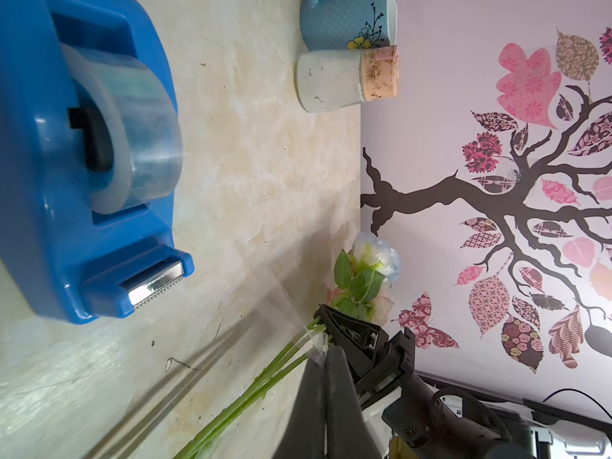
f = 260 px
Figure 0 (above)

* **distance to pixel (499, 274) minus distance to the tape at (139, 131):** 54 cm.
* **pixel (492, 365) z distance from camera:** 69 cm.
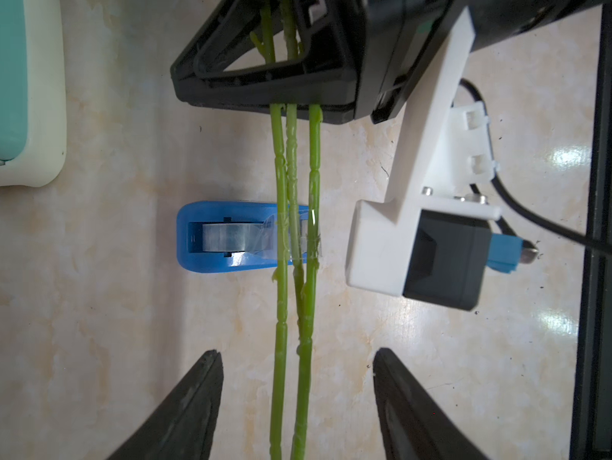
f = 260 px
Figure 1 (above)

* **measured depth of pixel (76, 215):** 23 cm.
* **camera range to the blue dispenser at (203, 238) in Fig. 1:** 20 cm.
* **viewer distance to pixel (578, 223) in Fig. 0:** 53 cm.
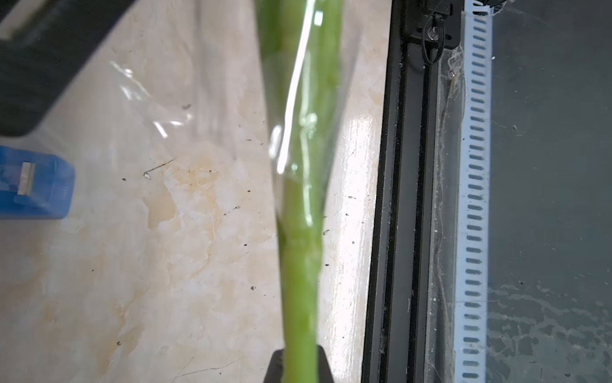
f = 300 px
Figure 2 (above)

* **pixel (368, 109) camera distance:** 34 cm.
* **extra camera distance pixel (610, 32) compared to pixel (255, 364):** 15 cm.
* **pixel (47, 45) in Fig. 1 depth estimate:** 20 cm.
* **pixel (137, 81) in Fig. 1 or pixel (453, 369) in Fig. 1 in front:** Pixel (137, 81) in Fig. 1.
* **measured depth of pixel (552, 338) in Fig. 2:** 34 cm.
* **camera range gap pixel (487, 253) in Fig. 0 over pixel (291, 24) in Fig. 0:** 34 cm.
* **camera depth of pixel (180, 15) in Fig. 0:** 16 cm.
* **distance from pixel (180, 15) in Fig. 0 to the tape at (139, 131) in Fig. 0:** 13 cm.
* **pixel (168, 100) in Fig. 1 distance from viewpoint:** 24 cm.
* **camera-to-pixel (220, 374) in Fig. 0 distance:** 22 cm.
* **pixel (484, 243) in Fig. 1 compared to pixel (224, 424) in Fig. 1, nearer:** Pixel (484, 243) in Fig. 1.
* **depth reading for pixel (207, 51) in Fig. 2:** 31 cm.
